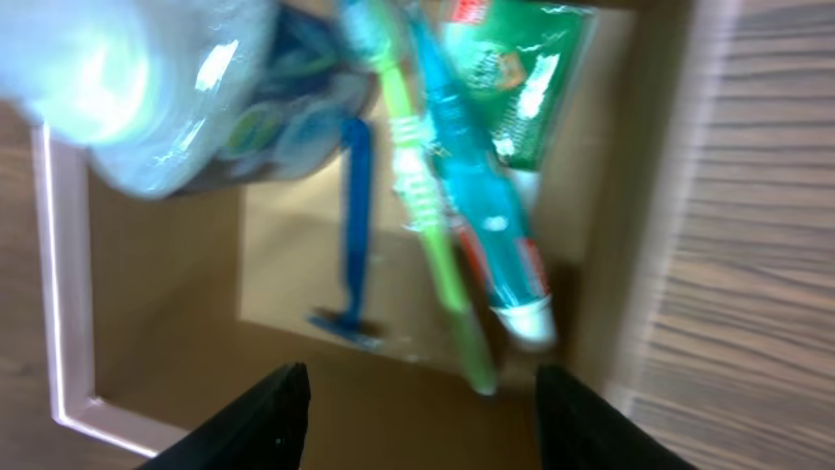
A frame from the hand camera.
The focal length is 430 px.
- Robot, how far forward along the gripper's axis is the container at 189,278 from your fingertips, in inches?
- 4.2 inches
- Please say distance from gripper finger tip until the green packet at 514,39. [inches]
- 5.1 inches
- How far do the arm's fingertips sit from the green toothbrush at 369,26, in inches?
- 4.9 inches
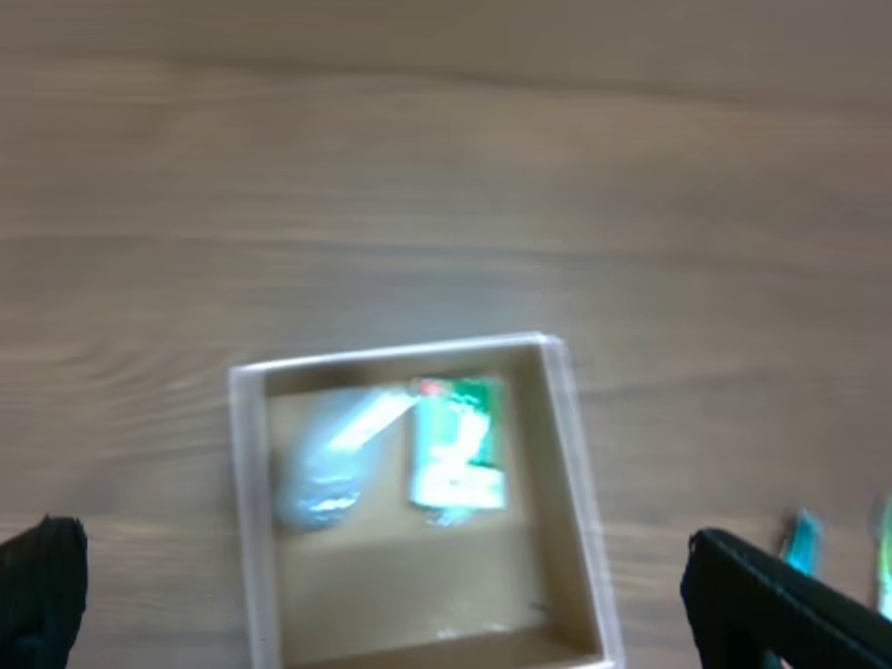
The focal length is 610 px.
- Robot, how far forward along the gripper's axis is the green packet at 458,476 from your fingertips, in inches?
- 10.9 inches
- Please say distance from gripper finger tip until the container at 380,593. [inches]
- 13.7 inches
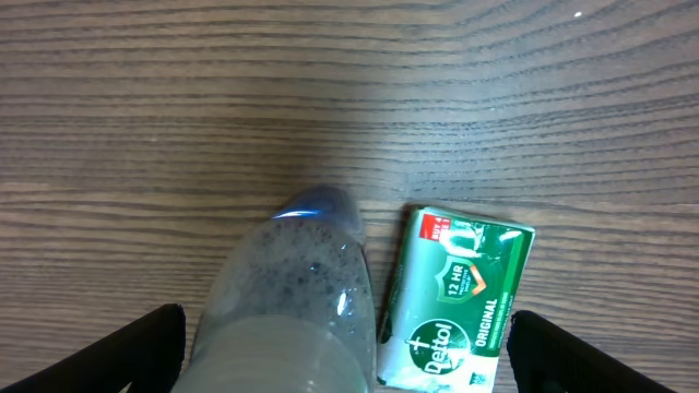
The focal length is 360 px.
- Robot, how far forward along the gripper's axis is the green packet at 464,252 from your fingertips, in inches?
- 2.4 inches
